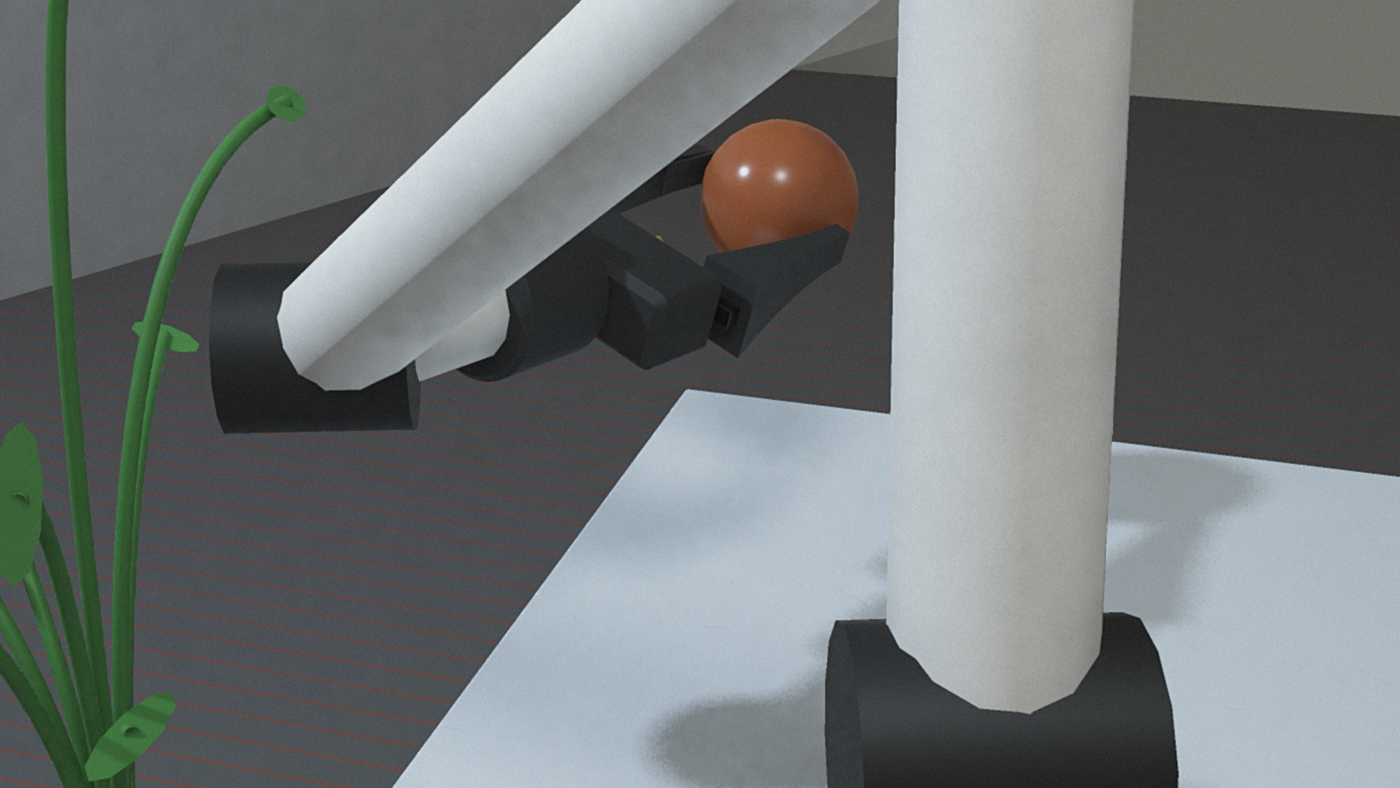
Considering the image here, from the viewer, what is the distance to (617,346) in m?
0.72

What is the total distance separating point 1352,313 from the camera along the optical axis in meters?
3.09

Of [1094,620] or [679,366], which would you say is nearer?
[1094,620]

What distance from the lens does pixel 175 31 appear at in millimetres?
3225

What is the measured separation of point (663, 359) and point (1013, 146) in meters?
0.38

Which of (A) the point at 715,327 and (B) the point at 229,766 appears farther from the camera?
(B) the point at 229,766

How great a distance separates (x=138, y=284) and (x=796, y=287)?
102.66 inches

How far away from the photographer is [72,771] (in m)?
0.43

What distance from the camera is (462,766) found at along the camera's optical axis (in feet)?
2.35

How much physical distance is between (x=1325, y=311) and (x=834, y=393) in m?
0.92

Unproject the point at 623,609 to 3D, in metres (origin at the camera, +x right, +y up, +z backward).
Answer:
(-0.034, -0.097, -0.827)

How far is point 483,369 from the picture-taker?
0.70 metres

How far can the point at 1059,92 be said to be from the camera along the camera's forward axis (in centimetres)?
34.7

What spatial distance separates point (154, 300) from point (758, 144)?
42.0 cm

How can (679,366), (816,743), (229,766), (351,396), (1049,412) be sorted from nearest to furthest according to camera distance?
(1049,412) → (351,396) → (816,743) → (229,766) → (679,366)

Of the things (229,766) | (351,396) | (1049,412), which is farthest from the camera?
(229,766)

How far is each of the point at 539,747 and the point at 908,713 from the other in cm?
37.6

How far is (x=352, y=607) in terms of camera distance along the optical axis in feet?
7.19

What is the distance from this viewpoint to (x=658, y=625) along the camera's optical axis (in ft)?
2.67

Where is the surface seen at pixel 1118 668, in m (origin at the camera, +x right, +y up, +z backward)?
(0.087, -0.057, -0.385)

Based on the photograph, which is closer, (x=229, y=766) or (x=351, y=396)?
(x=351, y=396)

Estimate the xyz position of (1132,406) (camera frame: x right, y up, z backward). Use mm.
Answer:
(643, -19, -2740)

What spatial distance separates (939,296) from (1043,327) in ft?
0.07
